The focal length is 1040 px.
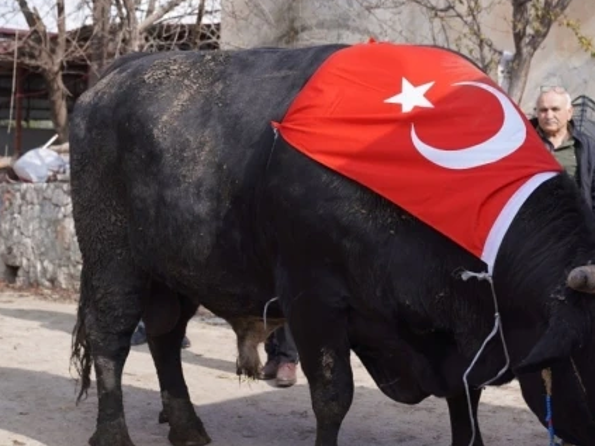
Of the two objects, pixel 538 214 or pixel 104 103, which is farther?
pixel 104 103

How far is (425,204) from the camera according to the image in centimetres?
421

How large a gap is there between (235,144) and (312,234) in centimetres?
78

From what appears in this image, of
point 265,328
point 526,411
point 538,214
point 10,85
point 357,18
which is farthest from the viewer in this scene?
point 10,85

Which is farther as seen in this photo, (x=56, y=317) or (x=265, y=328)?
(x=56, y=317)

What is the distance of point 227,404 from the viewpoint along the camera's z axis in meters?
6.79

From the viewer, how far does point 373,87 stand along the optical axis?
4677 mm

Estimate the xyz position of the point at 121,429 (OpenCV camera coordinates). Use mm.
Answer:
(-884, 1041, 5378)

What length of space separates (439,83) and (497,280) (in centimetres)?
103

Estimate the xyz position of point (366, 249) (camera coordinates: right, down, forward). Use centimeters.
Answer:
(29, 11, 439)

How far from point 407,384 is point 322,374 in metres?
0.37

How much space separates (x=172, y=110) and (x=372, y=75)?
1181 millimetres

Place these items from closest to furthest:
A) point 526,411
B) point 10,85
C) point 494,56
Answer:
point 526,411 < point 494,56 < point 10,85

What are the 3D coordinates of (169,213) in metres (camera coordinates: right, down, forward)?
(-0.64, -0.05, 5.26)

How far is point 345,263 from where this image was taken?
4.47m

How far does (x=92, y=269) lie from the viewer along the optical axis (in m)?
5.86

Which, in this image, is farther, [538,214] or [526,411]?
[526,411]

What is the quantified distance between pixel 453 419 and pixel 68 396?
10.1ft

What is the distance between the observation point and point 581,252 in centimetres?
391

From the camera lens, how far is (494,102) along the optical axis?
178 inches

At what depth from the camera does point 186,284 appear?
5351 millimetres

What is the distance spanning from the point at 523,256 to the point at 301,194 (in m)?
1.05

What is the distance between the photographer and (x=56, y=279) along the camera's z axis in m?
13.4
